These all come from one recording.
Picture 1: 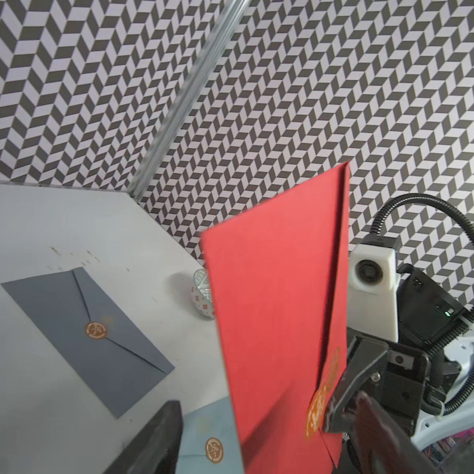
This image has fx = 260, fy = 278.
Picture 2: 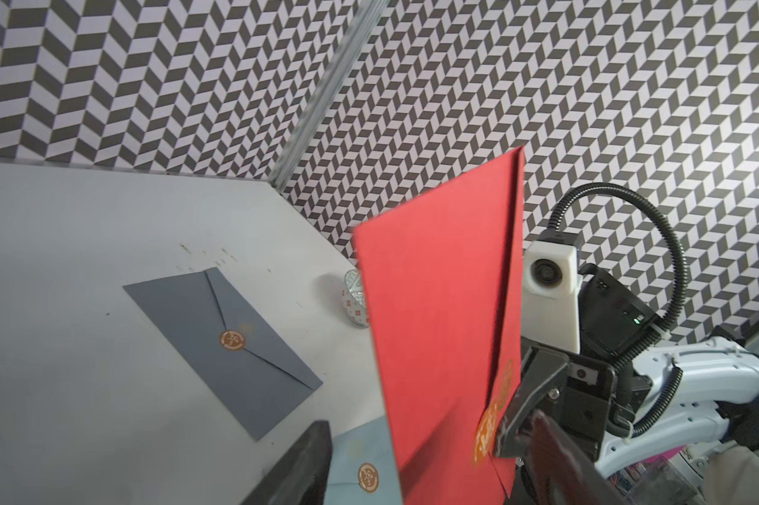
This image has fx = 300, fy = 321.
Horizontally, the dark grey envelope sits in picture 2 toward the left.
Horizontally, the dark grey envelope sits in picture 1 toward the left.
